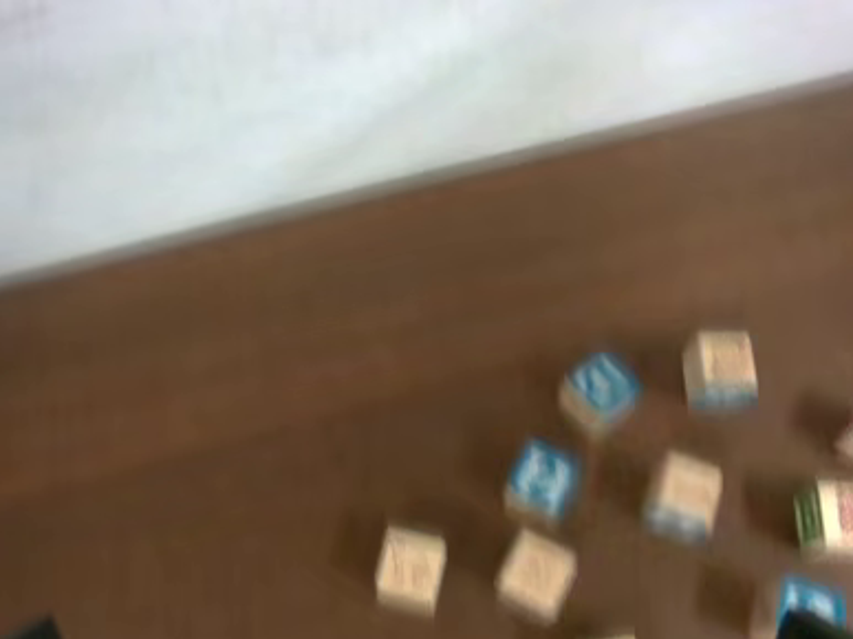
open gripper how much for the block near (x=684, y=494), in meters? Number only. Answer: 0.035
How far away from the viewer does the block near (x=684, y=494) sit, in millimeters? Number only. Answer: 377
